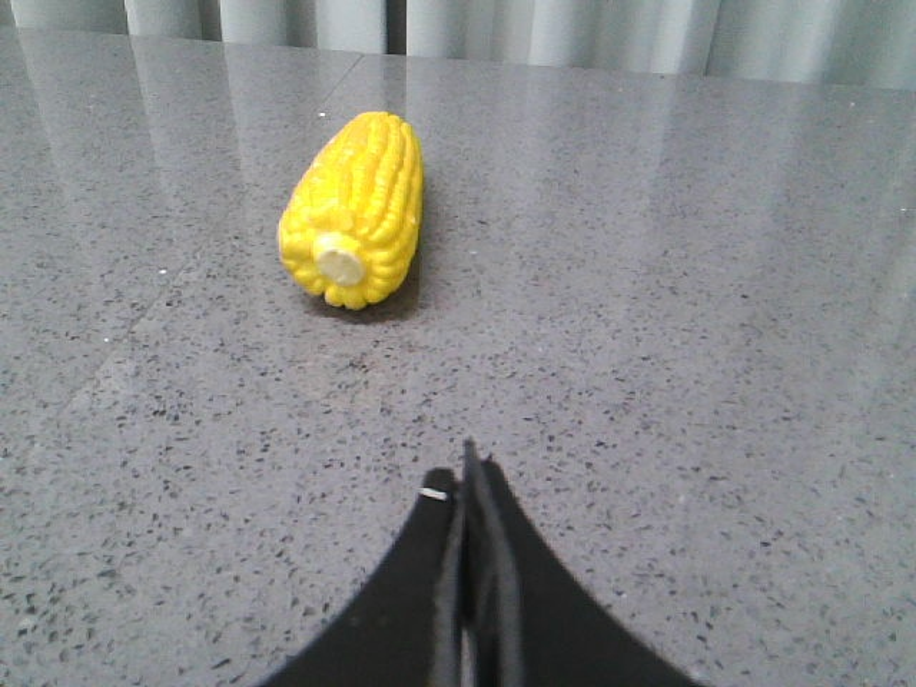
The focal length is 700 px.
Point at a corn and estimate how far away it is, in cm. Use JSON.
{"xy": [348, 232], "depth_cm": 24.9}
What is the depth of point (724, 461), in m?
0.212
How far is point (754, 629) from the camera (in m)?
0.165
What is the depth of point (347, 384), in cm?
23.4
